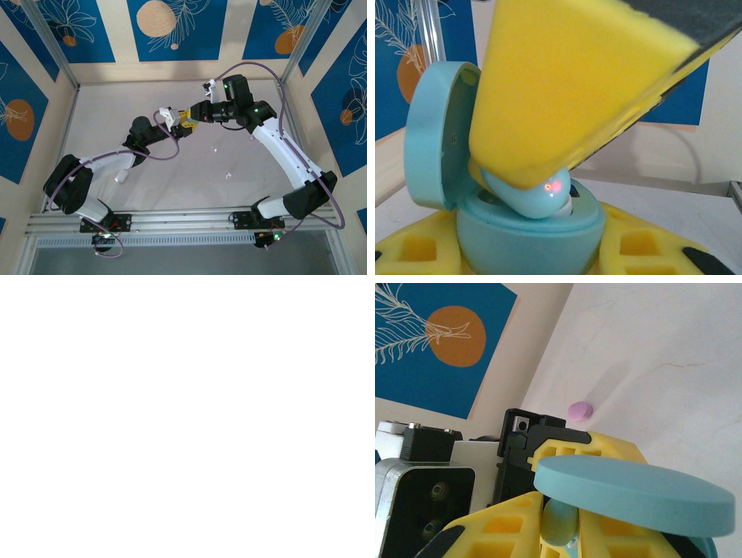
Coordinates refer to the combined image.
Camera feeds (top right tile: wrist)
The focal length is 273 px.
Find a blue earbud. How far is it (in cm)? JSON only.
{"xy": [526, 194], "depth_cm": 5.7}
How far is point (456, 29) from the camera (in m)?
0.713
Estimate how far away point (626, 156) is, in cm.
66.3
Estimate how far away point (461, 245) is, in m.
0.064
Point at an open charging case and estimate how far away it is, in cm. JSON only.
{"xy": [526, 248], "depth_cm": 5.5}
